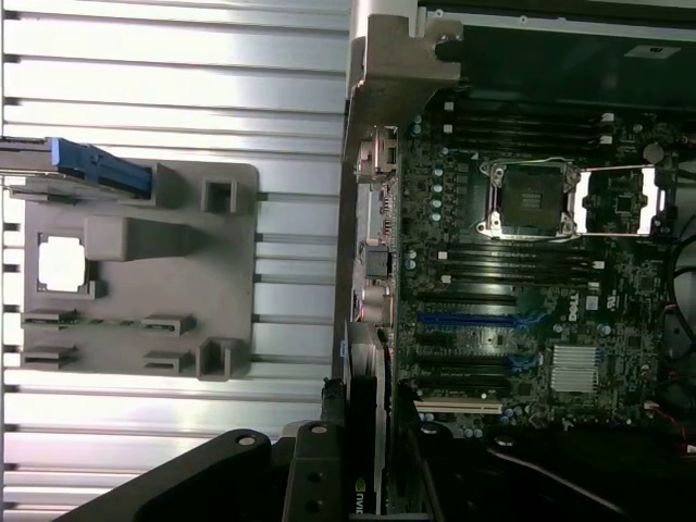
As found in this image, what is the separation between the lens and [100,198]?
15.04 inches

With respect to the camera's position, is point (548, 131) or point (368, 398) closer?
point (368, 398)

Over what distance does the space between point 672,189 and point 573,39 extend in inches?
9.25

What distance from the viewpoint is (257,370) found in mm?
424

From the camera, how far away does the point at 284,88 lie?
41.1 cm

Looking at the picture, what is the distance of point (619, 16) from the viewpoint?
25.0cm

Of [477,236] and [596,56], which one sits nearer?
[596,56]

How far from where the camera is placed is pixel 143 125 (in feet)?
1.343

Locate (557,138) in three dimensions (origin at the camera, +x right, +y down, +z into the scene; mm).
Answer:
(196, -119, 397)

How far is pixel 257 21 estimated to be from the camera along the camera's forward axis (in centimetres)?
40.7

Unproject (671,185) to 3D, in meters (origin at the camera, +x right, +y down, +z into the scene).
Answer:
(0.312, -0.078, 0.407)

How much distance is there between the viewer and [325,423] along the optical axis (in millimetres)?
110

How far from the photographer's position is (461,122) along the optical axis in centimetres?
39.3

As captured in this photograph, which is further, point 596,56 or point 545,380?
point 545,380

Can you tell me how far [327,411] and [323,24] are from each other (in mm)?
394

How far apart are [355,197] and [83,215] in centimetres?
25.7

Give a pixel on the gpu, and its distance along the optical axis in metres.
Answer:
[365, 456], 0.127 metres

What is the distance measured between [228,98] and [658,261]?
1.453ft
